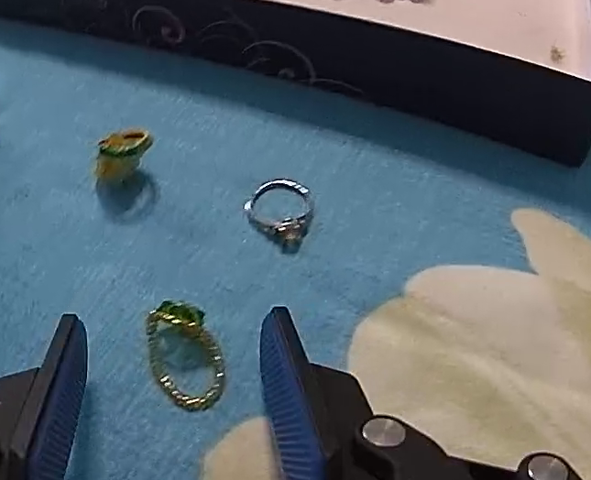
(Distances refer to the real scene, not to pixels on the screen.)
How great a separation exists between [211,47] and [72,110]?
0.179 feet

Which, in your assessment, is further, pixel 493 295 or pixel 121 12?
pixel 121 12

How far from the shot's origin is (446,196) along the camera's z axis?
0.16 metres

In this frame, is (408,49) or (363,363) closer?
(363,363)

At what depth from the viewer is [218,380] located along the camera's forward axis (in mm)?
128

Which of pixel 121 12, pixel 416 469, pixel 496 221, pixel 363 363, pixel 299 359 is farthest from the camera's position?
pixel 121 12

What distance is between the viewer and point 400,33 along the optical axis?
15.6 cm

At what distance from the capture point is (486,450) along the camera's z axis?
0.386 feet

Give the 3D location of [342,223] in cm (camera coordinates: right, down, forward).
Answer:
(1.3, -0.5, 15.5)

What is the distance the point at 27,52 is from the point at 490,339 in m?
0.20

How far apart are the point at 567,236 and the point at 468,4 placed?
4.68 inches

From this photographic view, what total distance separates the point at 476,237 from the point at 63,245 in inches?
4.58

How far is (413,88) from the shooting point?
170 mm

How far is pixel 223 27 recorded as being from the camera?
181mm

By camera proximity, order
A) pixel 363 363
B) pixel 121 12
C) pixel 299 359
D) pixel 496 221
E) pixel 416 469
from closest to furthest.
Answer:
pixel 416 469 → pixel 299 359 → pixel 363 363 → pixel 496 221 → pixel 121 12

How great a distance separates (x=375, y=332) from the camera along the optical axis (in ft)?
0.45

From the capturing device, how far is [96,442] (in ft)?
0.39

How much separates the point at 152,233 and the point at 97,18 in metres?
0.10

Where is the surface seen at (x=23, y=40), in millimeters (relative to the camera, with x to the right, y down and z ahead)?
(-115, -86, 212)

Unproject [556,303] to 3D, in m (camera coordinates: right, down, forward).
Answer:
(0.070, 0.018, 0.139)

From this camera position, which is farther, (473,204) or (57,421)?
(473,204)

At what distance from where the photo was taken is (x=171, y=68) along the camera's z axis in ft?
0.64

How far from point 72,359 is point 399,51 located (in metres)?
0.12
